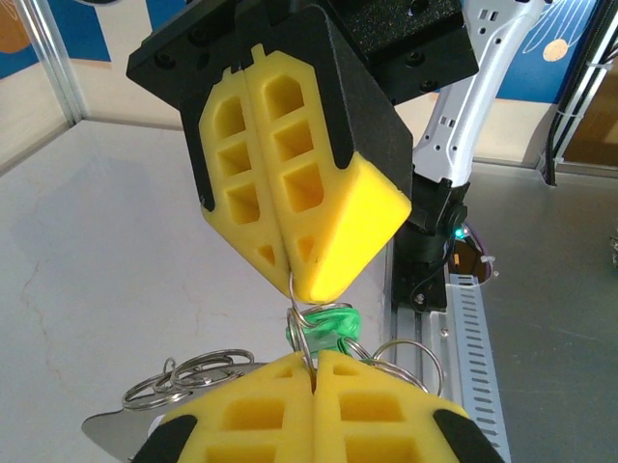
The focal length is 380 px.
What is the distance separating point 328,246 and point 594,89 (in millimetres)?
742

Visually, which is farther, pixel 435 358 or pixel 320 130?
pixel 435 358

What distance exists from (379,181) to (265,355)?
0.383 metres

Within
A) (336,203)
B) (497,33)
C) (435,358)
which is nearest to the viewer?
(336,203)

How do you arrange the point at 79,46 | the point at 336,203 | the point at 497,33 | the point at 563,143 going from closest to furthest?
the point at 336,203
the point at 497,33
the point at 563,143
the point at 79,46

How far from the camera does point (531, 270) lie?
539mm

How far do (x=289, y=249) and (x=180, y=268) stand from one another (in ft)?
1.557

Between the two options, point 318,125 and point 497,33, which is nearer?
point 318,125

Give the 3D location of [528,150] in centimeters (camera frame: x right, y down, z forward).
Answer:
(42.8, -15.6, 73.6)

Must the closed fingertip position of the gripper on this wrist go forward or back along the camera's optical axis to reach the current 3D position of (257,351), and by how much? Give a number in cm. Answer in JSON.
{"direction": "forward", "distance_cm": 34.5}

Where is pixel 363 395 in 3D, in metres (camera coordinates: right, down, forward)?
(0.010, 0.031, 0.072)

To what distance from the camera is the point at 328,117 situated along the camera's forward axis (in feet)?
0.288

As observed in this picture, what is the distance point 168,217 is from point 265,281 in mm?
215

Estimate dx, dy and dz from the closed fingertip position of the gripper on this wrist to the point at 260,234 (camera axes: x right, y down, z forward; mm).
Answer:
(-15, -34, 7)

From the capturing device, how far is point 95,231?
0.588 m

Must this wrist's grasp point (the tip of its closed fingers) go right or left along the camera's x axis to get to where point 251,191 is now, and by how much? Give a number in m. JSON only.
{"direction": "left", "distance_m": 0.017}

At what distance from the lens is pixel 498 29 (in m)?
0.358

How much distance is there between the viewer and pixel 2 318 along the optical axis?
0.466 metres

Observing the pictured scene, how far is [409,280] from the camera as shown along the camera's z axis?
0.504 metres

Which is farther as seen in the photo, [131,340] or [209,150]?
[131,340]

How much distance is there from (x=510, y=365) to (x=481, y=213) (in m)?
0.280

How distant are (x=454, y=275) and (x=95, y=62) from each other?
2.731 ft

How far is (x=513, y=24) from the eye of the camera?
0.353m

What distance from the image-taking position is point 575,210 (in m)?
0.643

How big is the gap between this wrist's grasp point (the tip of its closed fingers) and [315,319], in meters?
0.014

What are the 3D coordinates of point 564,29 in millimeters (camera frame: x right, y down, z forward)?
(406, -321, 598)

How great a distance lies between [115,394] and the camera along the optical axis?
398 mm
